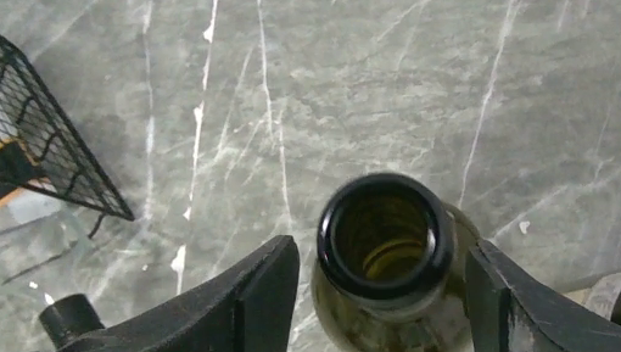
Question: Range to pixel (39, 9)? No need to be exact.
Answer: 20 inches

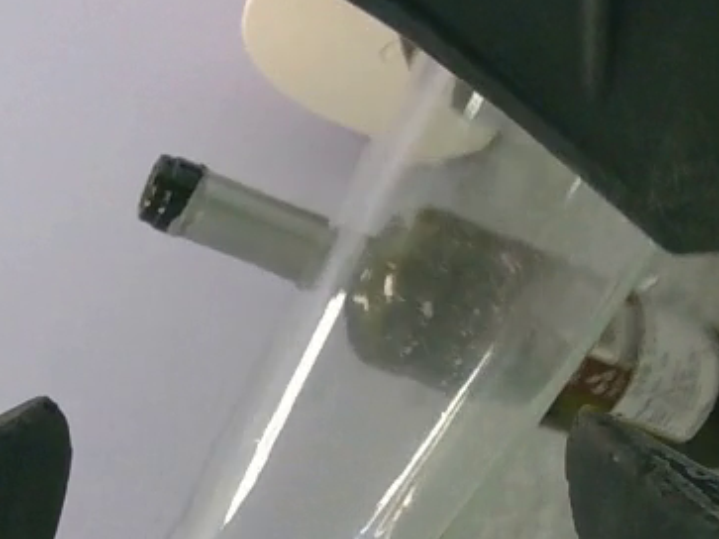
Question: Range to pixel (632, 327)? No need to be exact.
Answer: 14 inches

